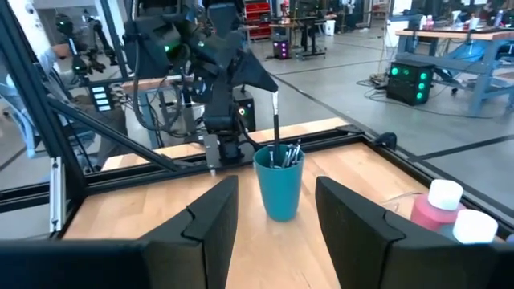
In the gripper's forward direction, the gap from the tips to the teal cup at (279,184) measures 11.0in.
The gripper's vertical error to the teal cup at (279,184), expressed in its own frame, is 6.2in down.
